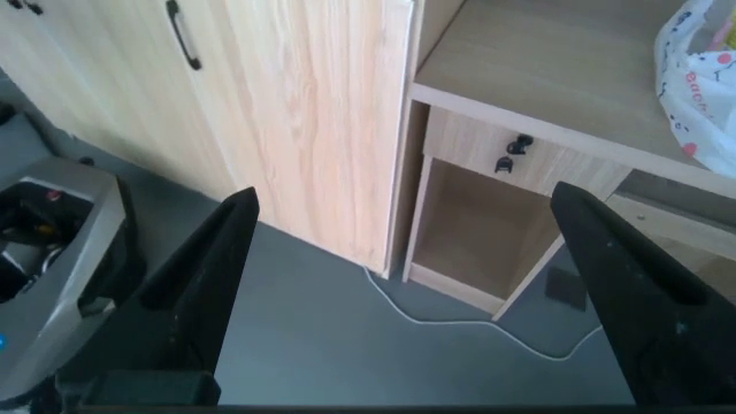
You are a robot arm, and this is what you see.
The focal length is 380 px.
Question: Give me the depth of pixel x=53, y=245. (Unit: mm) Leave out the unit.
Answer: 892

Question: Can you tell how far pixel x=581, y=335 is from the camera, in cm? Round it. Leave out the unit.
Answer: 102

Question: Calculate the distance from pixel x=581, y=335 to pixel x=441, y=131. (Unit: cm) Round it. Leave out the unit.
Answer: 77

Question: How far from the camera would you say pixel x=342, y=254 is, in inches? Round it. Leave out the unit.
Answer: 40

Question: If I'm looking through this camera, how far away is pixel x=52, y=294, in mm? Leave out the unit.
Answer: 811

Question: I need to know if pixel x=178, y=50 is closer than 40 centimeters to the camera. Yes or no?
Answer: No.

